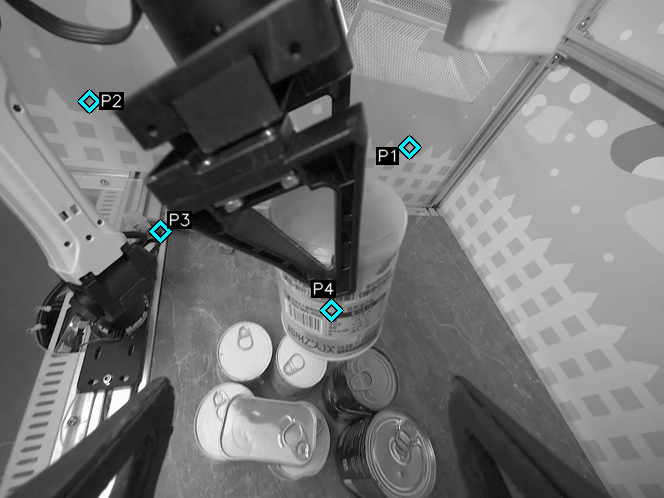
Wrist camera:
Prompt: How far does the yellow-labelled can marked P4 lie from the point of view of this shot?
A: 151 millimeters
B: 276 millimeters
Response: A: 151 millimeters

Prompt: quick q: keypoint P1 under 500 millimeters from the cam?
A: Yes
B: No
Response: B: No

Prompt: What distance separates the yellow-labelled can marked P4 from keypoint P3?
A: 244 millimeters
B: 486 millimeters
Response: B: 486 millimeters

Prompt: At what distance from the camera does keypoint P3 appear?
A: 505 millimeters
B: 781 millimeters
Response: A: 505 millimeters

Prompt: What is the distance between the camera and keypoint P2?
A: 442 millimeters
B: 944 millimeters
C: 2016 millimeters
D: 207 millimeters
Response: A: 442 millimeters

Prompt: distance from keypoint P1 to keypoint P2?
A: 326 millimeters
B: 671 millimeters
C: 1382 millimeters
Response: B: 671 millimeters

